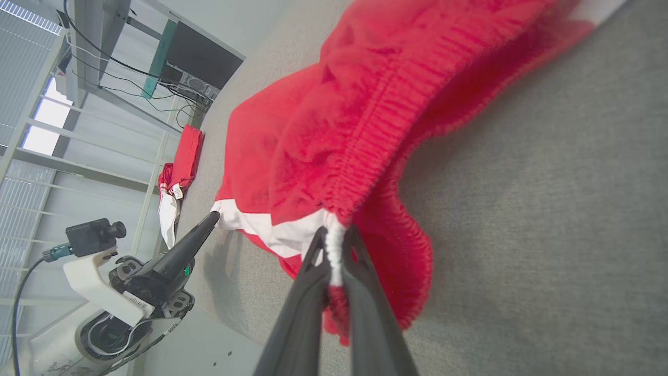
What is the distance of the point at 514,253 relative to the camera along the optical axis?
108 mm

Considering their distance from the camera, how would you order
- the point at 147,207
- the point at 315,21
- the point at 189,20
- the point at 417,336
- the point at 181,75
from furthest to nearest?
the point at 147,207, the point at 181,75, the point at 189,20, the point at 315,21, the point at 417,336

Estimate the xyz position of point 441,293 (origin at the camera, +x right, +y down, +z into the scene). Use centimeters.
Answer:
(5.3, 5.2, 12.6)

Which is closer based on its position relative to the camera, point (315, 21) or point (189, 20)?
point (315, 21)

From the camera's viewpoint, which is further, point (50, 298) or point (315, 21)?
point (50, 298)

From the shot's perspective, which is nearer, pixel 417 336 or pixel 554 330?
pixel 554 330

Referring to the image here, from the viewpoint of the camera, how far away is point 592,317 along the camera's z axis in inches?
3.42

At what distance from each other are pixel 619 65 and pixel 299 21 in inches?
13.72

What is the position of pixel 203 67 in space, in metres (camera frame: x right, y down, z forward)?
(-0.598, -0.554, 1.184)

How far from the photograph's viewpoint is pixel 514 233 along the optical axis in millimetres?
109

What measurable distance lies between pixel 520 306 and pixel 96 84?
4.994 ft

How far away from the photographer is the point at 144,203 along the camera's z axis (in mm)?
1584

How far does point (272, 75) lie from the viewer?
344 millimetres

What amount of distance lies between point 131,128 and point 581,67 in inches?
80.44

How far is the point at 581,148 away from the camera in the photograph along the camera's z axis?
0.10 m

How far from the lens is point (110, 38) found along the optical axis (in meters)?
1.06

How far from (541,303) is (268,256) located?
197mm

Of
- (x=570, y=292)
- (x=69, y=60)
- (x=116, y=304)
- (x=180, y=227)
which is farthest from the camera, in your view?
(x=69, y=60)

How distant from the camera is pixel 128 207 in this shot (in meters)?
1.55

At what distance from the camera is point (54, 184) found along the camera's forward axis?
1347 mm

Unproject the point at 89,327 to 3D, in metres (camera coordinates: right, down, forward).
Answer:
(-0.230, 0.134, 0.234)

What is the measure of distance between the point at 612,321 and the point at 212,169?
1.497 ft

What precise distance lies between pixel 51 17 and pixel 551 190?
4.414ft
